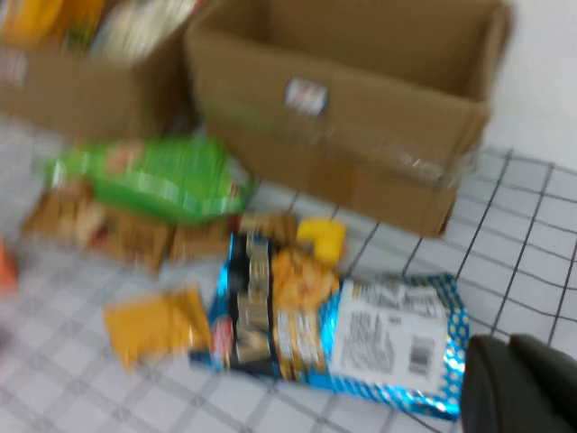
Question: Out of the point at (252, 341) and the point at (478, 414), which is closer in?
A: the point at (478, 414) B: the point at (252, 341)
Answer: A

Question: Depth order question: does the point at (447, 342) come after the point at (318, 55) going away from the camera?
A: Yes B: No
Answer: B

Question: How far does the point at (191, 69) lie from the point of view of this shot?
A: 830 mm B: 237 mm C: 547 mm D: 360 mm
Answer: C

